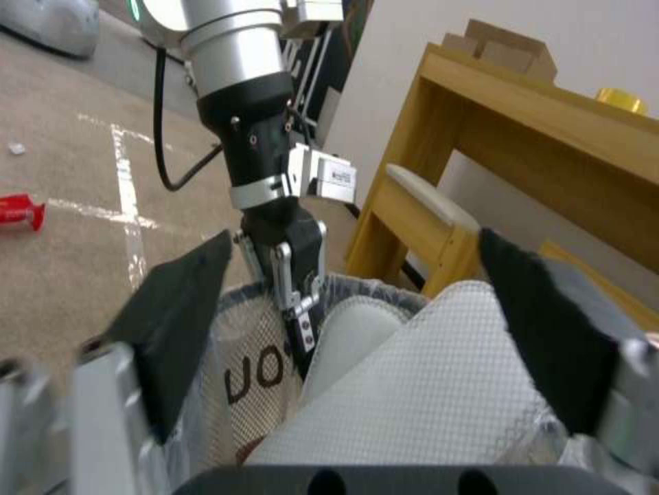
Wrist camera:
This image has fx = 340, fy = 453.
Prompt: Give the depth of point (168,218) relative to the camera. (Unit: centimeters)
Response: approximately 109.3 cm

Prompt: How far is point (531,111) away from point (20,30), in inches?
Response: approximately 88.9 in

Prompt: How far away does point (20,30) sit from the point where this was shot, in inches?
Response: approximately 64.3 in

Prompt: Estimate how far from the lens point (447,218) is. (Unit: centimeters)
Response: approximately 99.6 cm

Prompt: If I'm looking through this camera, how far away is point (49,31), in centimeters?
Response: approximately 170.0 cm

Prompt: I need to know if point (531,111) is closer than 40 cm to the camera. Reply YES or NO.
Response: NO

